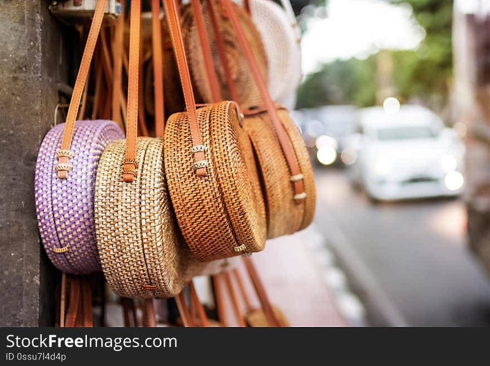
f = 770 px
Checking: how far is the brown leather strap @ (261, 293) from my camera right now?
128 cm from the camera.
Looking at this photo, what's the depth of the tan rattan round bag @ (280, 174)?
The camera is 106 cm from the tan rattan round bag @ (280, 174).
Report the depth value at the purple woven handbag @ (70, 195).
It's about 97 cm away.
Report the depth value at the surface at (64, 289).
107 cm.
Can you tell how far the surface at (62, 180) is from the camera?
The camera is 97 cm from the surface at (62, 180).
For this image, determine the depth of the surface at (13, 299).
Approximately 103 cm.
